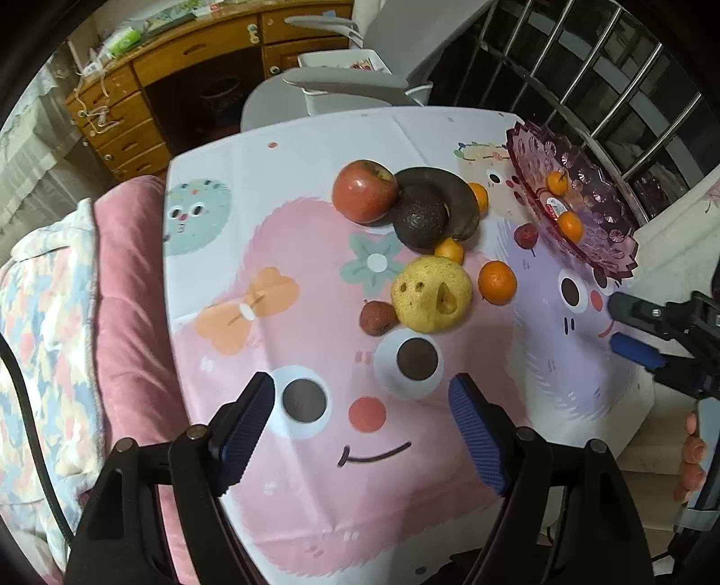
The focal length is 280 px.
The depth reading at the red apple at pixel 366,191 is 25cm.
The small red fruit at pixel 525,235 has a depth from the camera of 29cm.
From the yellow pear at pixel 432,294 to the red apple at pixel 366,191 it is 11cm.
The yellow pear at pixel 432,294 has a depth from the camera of 22cm.
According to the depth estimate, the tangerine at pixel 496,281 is 25cm from the camera.
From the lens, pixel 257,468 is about 21cm away.
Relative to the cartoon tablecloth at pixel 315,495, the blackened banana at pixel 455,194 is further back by 4cm.
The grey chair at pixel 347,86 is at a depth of 37cm.
